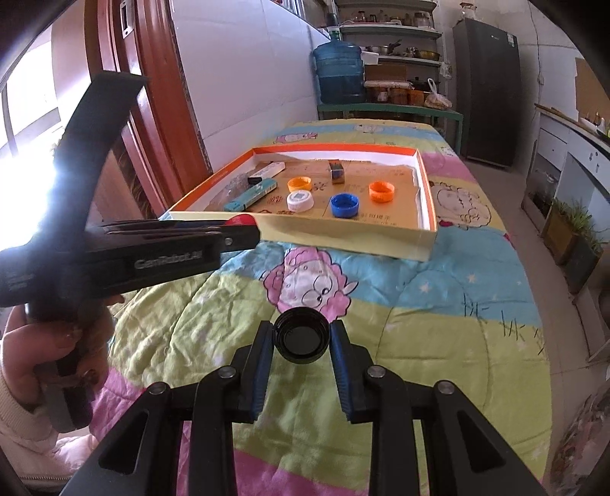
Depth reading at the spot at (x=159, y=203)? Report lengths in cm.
42.7
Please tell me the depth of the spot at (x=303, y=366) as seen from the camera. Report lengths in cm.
13.8
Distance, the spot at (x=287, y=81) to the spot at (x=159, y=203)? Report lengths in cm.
68.9
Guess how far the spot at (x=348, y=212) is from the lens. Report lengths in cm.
23.5
